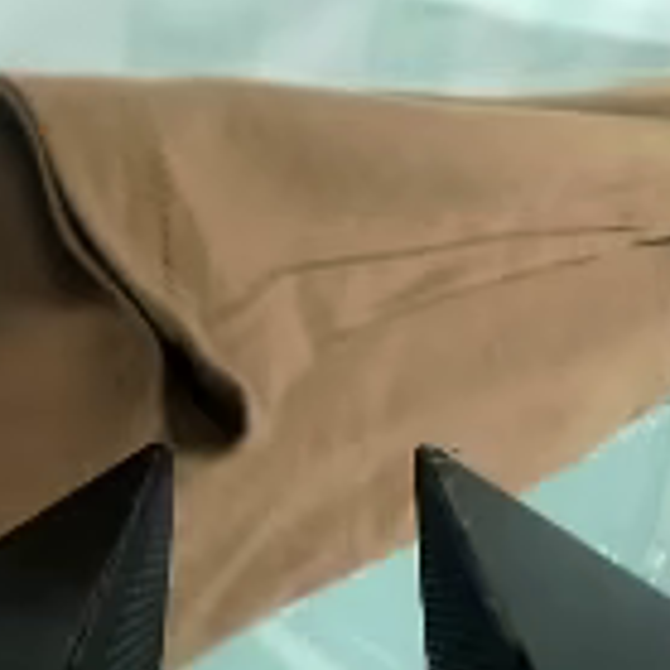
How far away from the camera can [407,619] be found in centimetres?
39.4

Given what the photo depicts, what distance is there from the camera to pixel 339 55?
10.88 inches

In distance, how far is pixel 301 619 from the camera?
0.34 meters

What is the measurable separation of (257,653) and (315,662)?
35 mm

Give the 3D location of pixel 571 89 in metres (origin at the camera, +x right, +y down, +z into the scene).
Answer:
(0.077, -0.081, 0.379)

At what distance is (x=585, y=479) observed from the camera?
1.619ft

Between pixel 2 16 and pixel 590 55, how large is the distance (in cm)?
23.6

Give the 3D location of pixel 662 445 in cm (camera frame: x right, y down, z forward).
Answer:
(15.8, 5.4, 56.5)

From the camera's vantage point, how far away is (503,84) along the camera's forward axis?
13.51 inches

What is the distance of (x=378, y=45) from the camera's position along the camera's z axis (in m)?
0.29

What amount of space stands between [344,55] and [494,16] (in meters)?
0.07

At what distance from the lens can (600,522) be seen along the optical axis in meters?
0.52

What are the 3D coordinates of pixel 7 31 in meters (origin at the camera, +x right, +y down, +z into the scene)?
(-0.057, -0.053, 0.199)

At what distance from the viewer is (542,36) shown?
0.35m

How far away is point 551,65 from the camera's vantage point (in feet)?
1.19
